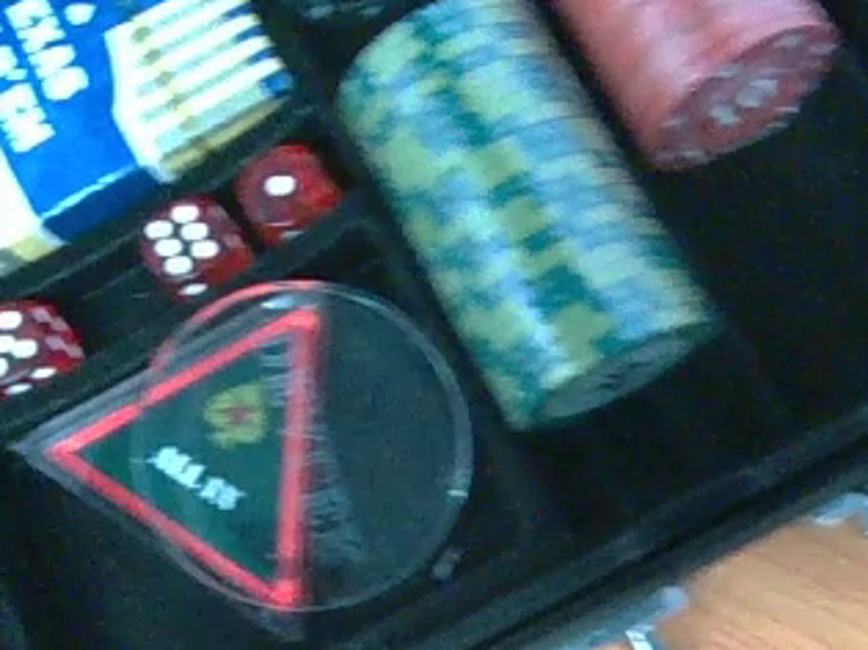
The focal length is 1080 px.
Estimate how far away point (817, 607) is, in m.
0.206
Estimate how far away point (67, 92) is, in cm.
20.8
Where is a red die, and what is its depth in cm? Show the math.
Pixel: (20, 348)
Endpoints: (1, 307), (39, 383)
Apparent size = sqrt((39 - 1)**2 + (383 - 307)**2) = 85 px
Real size ~ 1.7 cm
Depth = focal length * real size / apparent size = 1080 * 1.7 / 85 = 21.6 cm
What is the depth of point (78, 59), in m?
0.209
